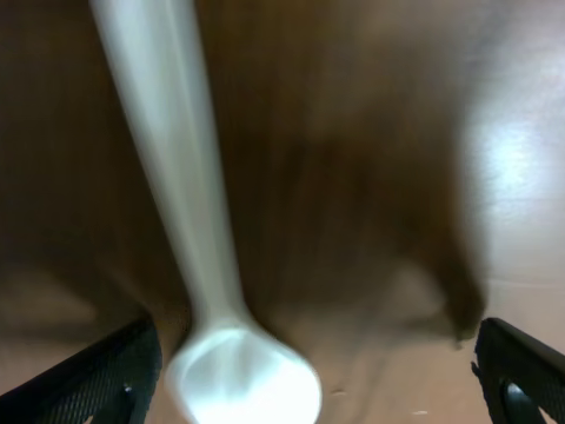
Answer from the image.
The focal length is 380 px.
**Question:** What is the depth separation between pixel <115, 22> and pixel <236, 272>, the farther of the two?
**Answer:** 1.0 inches

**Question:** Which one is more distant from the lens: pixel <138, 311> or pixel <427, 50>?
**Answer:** pixel <138, 311>

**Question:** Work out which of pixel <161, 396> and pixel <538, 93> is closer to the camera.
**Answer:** pixel <538, 93>

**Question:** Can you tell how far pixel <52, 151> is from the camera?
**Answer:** 3.0 inches

